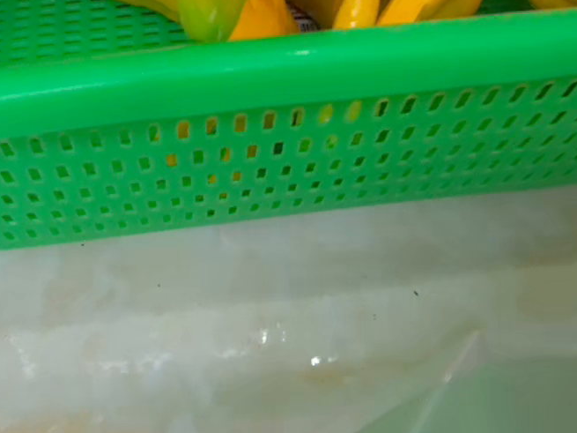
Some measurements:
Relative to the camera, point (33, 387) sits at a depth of 17.4 centimeters.
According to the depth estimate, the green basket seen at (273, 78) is 11.9 centimeters from the camera.
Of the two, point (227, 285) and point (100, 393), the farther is point (227, 285).
